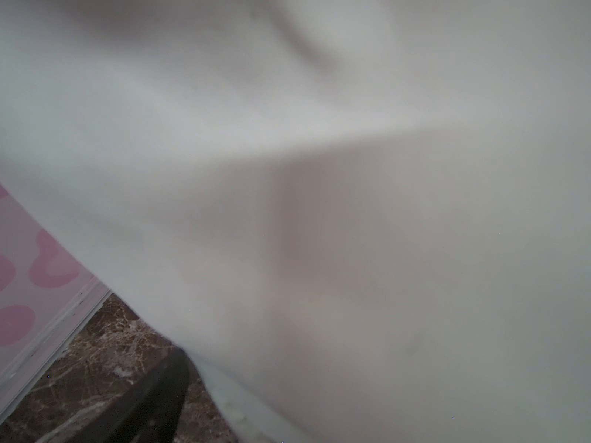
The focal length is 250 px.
Which lies at a shorter distance from the camera: pixel (x=172, y=407) or pixel (x=125, y=370)?
Answer: Pixel (x=172, y=407)
What's the depth to pixel (x=96, y=346)?
Answer: About 20.6cm
How much distance separates the camera from pixel (x=125, y=332)?
Answer: About 21.3cm
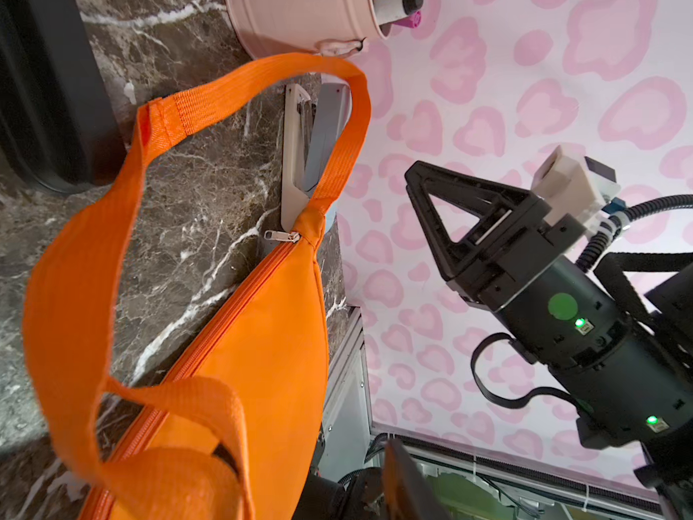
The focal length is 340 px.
Which lies at a shorter distance from the camera: pixel (x=124, y=300) or pixel (x=684, y=37)?
Answer: Pixel (x=124, y=300)
What's the depth to pixel (x=378, y=260)?
Answer: About 58.6cm
How much distance separates the camera from pixel (x=656, y=120)?
Answer: About 41.5cm
